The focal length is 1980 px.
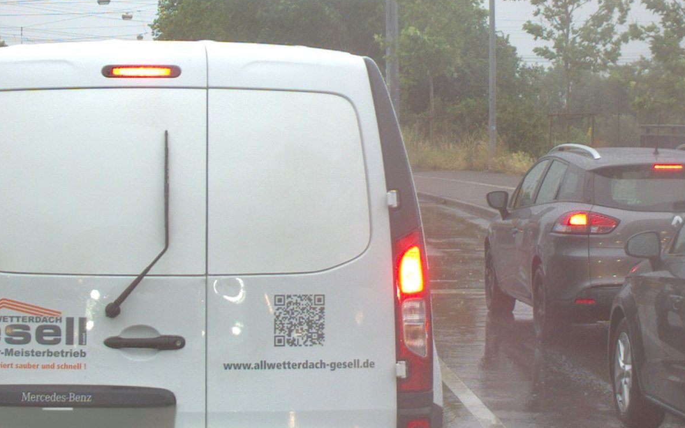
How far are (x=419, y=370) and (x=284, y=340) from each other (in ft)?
1.35

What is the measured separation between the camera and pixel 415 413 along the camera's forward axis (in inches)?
229

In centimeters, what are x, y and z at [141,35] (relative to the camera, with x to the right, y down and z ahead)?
(-58, -51, 574)

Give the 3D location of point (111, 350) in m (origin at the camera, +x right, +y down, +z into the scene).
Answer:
(-0.67, 0.39, 5.76)

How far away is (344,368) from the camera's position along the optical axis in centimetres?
578

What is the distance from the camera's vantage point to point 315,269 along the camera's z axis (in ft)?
19.0

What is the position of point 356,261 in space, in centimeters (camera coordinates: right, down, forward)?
(4, 14, 583)

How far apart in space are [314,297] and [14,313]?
0.88 m

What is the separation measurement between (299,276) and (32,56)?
101cm

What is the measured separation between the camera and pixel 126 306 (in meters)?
5.79

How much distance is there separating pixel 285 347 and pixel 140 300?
0.44 metres

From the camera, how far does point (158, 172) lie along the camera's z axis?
18.9 ft

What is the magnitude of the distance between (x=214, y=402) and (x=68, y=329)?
1.55 ft

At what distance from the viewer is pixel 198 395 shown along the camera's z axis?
18.9ft

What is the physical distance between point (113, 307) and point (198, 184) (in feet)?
1.42

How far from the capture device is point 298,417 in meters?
5.78

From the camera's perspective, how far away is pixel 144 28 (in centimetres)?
574

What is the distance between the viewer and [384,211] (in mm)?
5864
